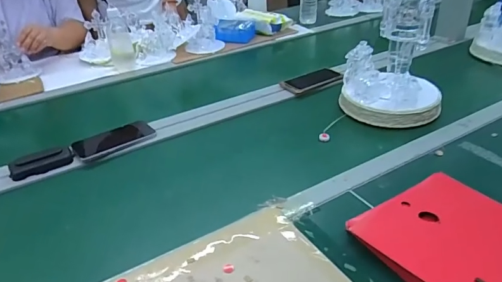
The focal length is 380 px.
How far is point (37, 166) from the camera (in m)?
0.701
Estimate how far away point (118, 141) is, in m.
0.779
